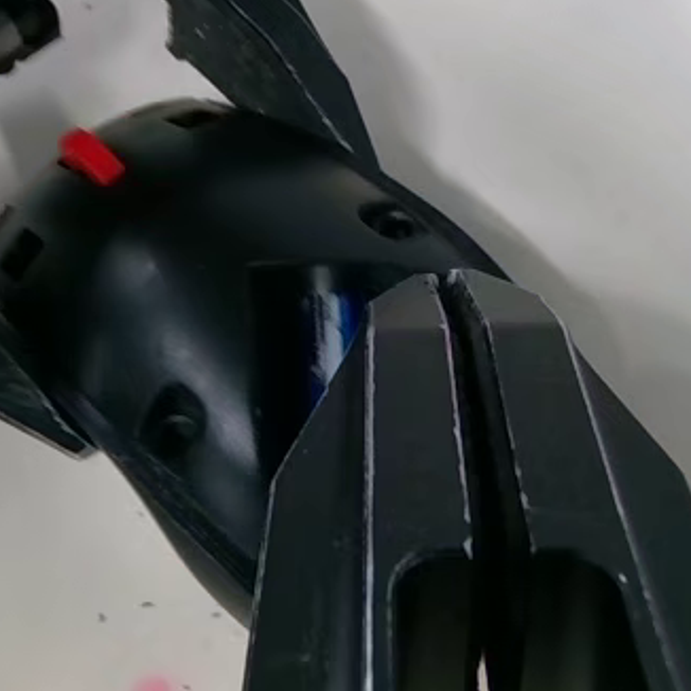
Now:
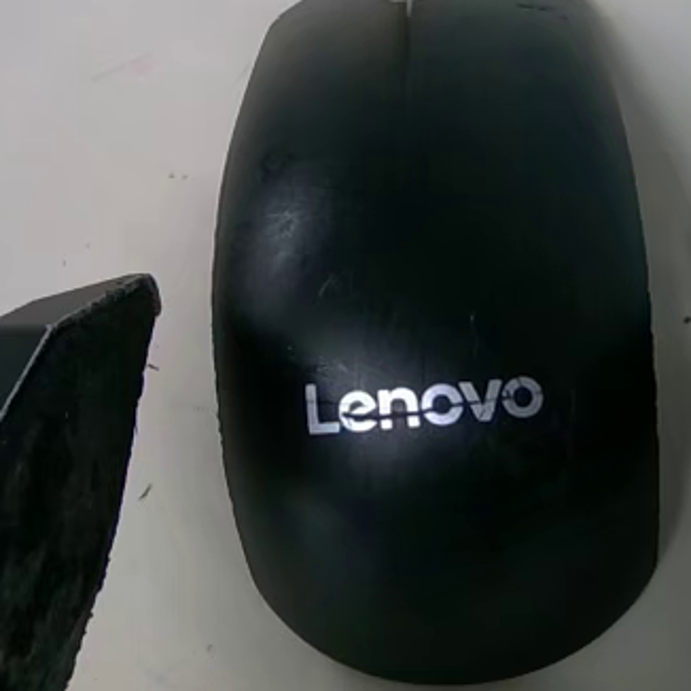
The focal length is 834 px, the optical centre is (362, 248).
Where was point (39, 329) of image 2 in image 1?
on the gripper
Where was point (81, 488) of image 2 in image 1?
on the gripper
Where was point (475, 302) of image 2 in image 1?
moved
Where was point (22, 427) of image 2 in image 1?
on the gripper
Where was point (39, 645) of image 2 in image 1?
on the gripper
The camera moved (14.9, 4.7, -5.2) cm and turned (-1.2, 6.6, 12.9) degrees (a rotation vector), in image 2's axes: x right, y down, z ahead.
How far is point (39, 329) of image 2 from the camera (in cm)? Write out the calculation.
Match in image 1: it moves with the camera, so can't triangulate
Depth ≈ 7.3 cm
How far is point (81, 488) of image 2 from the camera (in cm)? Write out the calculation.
Match in image 1: it moves with the camera, so can't triangulate
Depth ≈ 7.8 cm
